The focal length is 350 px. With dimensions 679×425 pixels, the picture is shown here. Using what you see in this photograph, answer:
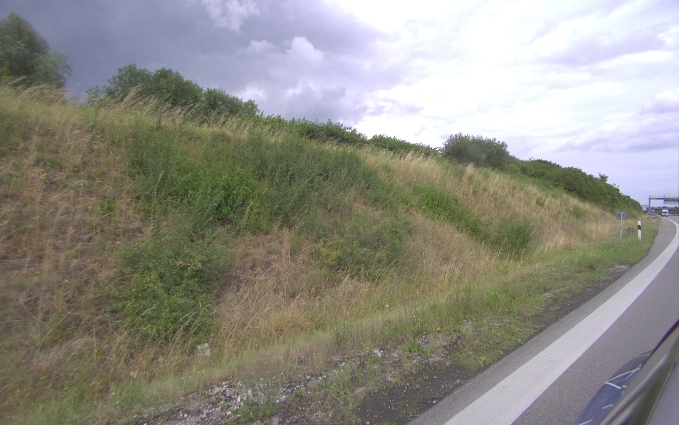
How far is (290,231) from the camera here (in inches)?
319

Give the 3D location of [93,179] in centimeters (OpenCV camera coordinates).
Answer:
(-476, -55, 693)

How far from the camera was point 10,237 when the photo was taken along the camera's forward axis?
16.8 feet

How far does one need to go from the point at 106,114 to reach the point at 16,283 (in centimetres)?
537

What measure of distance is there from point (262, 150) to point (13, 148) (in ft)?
17.0

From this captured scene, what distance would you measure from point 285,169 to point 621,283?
819 cm

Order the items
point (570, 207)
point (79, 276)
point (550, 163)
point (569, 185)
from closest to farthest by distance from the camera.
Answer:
point (79, 276) < point (570, 207) < point (569, 185) < point (550, 163)

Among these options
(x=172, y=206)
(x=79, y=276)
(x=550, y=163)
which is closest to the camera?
(x=79, y=276)

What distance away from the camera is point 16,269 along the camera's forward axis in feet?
15.8

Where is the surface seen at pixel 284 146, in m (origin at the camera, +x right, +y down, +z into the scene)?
(-1.55, -1.81, 10.75)

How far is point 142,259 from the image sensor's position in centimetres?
539

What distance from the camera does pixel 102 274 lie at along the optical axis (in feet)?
17.1

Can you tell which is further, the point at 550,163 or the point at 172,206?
the point at 550,163

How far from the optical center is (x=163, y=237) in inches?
204

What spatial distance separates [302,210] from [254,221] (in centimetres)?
139

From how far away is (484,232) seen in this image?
13.1 meters

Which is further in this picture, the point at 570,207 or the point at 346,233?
the point at 570,207

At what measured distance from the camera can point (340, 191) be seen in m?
11.0

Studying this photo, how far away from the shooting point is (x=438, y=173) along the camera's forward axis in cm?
1927

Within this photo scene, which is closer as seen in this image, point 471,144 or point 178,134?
point 178,134

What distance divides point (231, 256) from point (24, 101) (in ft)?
23.5

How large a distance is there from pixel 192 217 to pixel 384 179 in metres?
8.90

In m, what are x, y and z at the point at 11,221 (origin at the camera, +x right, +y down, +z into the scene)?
(-4.90, 0.19, 5.32)
